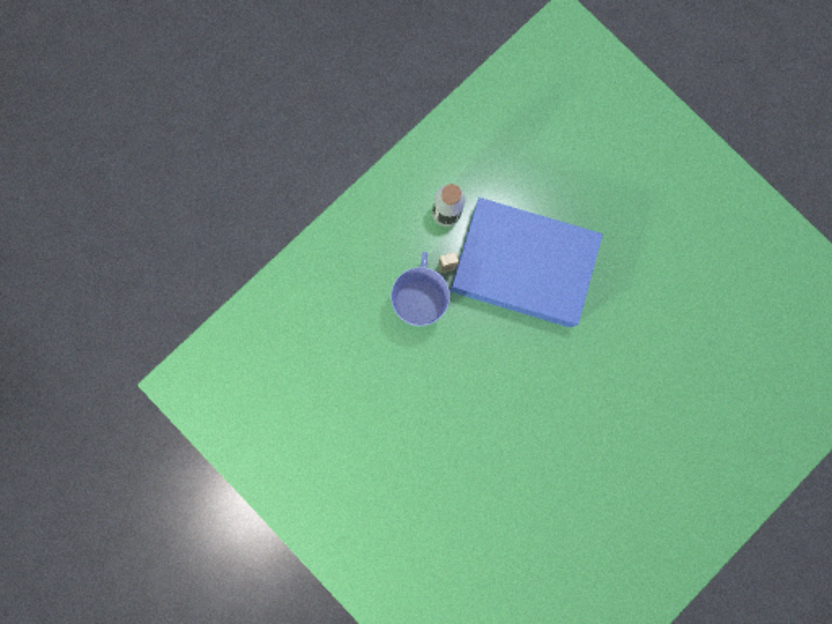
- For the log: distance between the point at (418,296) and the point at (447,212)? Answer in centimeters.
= 15.3
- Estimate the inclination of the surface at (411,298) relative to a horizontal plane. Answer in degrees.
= 0
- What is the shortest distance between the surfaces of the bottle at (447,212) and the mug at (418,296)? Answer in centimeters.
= 6.2
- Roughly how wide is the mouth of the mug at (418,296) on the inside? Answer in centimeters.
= 8.9
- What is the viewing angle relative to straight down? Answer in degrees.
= 7
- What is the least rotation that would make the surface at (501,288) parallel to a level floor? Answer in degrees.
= 0
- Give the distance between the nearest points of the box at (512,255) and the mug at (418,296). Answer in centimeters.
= 1.2
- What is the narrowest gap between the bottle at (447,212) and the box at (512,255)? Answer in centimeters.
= 1.9
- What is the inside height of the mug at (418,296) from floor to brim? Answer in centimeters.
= 7.8
